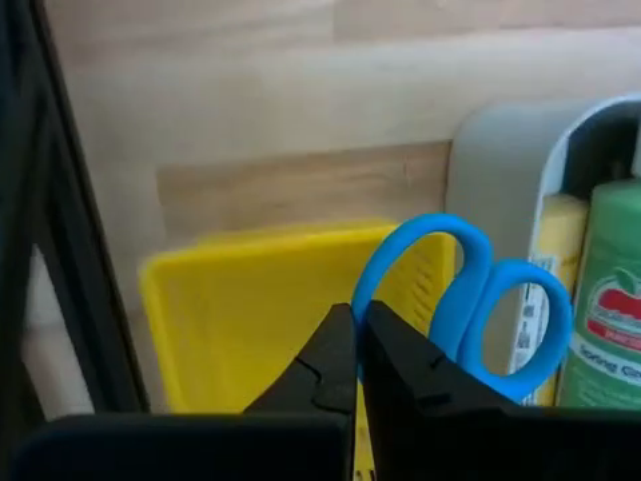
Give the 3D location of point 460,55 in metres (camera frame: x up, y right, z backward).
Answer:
(0.080, 0.060, -0.189)

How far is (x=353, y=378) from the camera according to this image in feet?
0.22

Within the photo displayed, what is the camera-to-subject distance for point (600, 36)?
19.4cm

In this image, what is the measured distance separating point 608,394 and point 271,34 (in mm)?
198

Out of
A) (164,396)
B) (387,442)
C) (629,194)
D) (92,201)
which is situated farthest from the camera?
(164,396)

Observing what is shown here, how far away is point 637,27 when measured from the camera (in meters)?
0.20

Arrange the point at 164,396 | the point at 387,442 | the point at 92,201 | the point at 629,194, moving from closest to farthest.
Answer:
the point at 387,442 → the point at 629,194 → the point at 92,201 → the point at 164,396

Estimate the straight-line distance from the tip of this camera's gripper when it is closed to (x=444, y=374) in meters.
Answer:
0.04

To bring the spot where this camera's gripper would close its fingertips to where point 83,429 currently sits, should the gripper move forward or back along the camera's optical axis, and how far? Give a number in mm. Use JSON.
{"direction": "back", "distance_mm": 75}

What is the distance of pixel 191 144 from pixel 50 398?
157 mm

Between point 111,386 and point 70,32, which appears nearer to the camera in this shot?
point 70,32

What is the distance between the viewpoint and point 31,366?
8.46 inches

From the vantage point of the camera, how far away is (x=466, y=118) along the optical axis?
7.85 inches

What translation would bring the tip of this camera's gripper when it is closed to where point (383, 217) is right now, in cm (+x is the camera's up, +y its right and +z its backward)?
(3.2, 2.3, -10.2)

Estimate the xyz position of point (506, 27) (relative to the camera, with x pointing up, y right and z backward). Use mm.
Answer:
(92, 80, -187)

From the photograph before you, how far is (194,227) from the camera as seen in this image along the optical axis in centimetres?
20.0

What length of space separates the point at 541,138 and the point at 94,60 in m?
0.17

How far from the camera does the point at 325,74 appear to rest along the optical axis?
0.18 metres

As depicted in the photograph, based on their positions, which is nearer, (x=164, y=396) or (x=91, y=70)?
(x=91, y=70)

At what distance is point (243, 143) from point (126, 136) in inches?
1.96

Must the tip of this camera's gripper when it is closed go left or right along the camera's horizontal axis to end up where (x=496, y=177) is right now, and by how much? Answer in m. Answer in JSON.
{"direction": "right", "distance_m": 0.057}

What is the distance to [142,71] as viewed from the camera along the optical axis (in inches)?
6.87

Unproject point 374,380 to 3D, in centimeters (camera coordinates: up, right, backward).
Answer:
(-2.6, 1.0, -8.0)

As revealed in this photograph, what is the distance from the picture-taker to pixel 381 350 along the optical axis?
78 millimetres

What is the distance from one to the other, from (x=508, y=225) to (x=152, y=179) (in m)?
0.15

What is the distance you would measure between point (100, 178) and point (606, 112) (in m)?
0.20

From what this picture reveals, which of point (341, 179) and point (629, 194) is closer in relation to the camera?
point (629, 194)
